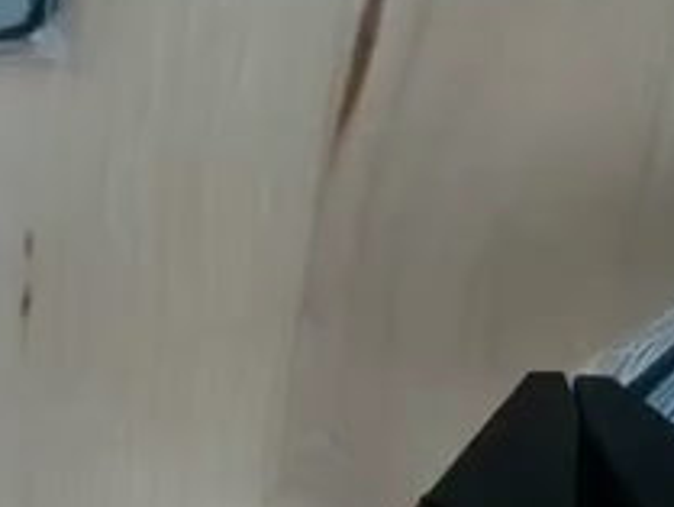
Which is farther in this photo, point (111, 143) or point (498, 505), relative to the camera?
point (111, 143)

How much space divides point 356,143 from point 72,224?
0.122 ft

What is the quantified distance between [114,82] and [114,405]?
4.2 centimetres

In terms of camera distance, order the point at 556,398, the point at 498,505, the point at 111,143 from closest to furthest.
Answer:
the point at 498,505
the point at 556,398
the point at 111,143

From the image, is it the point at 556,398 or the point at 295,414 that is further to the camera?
the point at 295,414

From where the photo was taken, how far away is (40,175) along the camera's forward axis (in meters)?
0.134

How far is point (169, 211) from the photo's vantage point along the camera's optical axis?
0.451 feet

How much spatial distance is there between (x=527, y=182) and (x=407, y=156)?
0.057 ft

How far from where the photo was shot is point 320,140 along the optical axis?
138 mm

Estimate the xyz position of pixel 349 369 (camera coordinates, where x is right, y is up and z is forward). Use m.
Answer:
(0.002, -0.016, 0.145)

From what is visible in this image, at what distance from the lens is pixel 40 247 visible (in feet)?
0.446

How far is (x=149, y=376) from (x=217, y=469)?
1.6 cm

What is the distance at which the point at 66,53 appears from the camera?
5.17 inches

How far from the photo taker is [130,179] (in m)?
0.136

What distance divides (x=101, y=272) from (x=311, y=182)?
0.095 feet

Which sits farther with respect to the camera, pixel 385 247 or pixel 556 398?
pixel 385 247

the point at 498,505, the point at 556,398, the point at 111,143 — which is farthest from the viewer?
the point at 111,143

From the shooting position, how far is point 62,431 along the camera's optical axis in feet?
0.462

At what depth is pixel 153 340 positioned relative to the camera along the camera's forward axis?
0.140 meters

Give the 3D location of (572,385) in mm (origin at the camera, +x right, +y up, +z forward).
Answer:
(23, -13, 101)

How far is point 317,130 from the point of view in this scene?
0.138m

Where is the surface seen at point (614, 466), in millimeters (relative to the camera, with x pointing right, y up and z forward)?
(22, -17, 81)

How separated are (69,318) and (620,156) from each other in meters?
0.078
